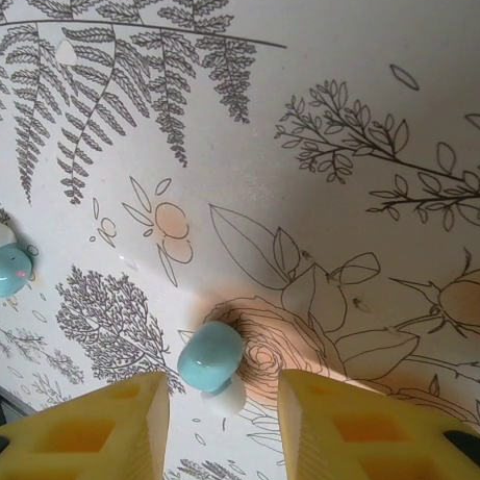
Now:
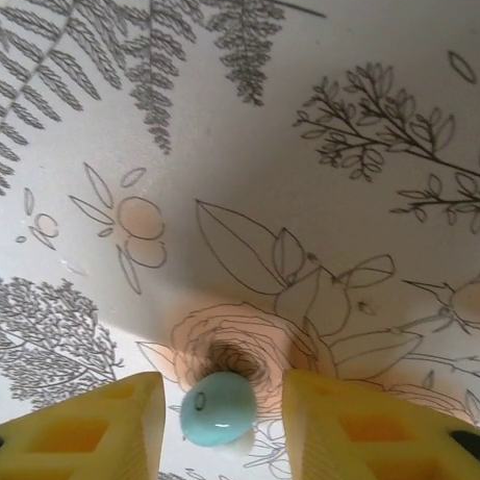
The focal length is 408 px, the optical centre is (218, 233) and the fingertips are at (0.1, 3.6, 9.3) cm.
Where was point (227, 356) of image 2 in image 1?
[249, 348]
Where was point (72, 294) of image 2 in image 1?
[129, 285]
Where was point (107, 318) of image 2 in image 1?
[155, 307]
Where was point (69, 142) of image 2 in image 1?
[119, 160]
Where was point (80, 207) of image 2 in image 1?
[130, 212]
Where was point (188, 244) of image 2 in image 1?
[208, 242]
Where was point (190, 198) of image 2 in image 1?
[204, 202]
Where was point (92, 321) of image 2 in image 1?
[144, 309]
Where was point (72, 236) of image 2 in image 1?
[126, 236]
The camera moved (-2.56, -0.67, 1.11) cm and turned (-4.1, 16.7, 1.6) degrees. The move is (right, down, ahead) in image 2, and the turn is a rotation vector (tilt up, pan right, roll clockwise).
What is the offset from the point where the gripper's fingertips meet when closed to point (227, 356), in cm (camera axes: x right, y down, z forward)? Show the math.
Same point in image 1: (249, 348)
Lens distortion: small
With the camera's turn undone = (249, 348) rotated by (4.1, -16.7, -1.6) degrees = (132, 320)
Disparity in x = 132 − 227 = -95 px
Pixels from centre = 132 − 218 = -86 px
Depth = (focal length × move right − pixels from centre × move ahead) / disparity = (408 × (-2.56) − (-86) × 1.11) / (-95) = (-1044.48 − (-95.46)) / (-95) = -949.02 / (-95) = 10.0 cm
Right of the camera = (x − centre x) × depth / focal length = (227 − 218) × 10.0 / 408 = 0.2 cm
Down from the camera = (y − centre y) × depth / focal length = (356 − 233) × 10.0 / 408 = 3.0 cm
Offset = (right, down, depth) − fingertips = (0.2, 3.0, 10.0) − (0.1, 3.6, 9.3) = (0.1, -0.6, 0.7) cm
Between the fingers? maybe
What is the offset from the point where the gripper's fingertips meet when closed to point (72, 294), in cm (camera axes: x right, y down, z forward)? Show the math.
Same point in image 1: (129, 285)
Lens distortion: small
With the camera's turn undone = (129, 285) rotated by (4.1, -16.7, -1.6) degrees = (-6, 264)
Disparity in x = -6 − 72 = -78 px
Pixels from centre = -6 − 218 = -224 px
Depth = (focal length × move right − pixels from centre × move ahead) / disparity = (408 × (-2.56) − (-224) × 1.11) / (-78) = (-1044.48 − (-248.64)) / (-78) = -795.84 / (-78) = 10.2 cm
Right of the camera = (x − centre x) × depth / focal length = (72 − 218) × 10.2 / 408 = -3.6 cm
Down from the camera = (y − centre y) × depth / focal length = (294 − 233) × 10.2 / 408 = 1.5 cm
Offset = (right, down, depth) − fingertips = (-3.6, 1.5, 10.2) − (0.1, 3.6, 9.3) = (-3.7, -2.1, 0.9) cm
Between the fingers? no
